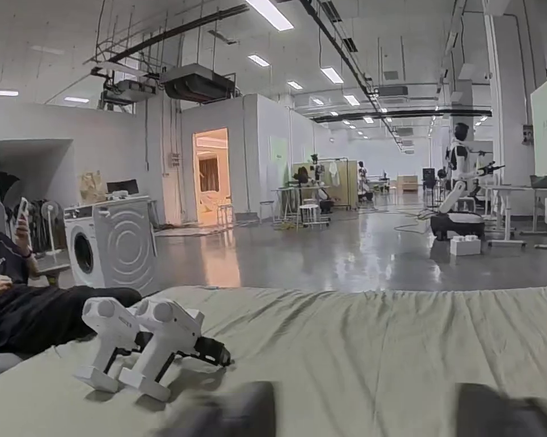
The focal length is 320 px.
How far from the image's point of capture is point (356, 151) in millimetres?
7113

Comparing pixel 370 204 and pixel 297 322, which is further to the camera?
pixel 370 204

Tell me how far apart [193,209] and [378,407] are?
7471 mm

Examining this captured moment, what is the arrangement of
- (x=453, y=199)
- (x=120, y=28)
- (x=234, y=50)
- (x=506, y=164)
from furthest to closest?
1. (x=234, y=50)
2. (x=120, y=28)
3. (x=506, y=164)
4. (x=453, y=199)

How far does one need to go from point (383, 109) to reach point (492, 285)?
587.9cm

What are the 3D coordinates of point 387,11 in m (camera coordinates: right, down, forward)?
(2.055, -4.417, 5.616)

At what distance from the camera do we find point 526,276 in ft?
6.876

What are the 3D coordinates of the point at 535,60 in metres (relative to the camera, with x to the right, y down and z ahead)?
(4.455, -3.108, 4.062)

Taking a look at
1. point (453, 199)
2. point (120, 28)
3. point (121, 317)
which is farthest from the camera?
point (120, 28)

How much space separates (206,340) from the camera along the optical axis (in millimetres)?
626

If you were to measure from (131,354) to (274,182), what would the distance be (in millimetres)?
6765

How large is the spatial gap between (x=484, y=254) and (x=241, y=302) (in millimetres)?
3059

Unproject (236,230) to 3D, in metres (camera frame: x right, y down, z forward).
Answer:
(-0.732, 0.235, 6.354)

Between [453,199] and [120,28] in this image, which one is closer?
[453,199]

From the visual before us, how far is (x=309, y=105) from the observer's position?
7.724m

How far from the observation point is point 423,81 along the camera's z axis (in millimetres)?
6751

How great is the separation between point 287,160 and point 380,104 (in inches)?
101.71

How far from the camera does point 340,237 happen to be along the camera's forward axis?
4.846m

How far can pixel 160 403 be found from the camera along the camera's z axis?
517 millimetres

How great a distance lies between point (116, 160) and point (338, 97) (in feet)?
17.641

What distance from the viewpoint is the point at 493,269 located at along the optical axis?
7.942ft

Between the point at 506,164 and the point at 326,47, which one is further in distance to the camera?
the point at 326,47

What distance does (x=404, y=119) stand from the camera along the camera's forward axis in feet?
21.288
